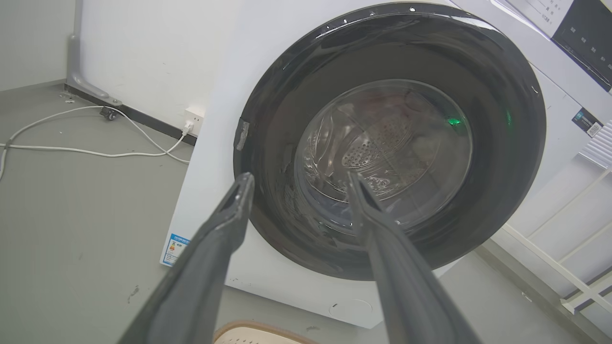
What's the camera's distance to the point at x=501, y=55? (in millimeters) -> approx. 295 millimeters
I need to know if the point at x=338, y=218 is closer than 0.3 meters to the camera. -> no
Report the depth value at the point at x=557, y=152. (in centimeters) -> approx. 39.7 centimeters
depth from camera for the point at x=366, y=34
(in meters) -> approx. 0.300 meters
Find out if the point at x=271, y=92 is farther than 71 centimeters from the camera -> no
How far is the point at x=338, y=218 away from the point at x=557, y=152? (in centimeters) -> approx. 41.6 centimeters
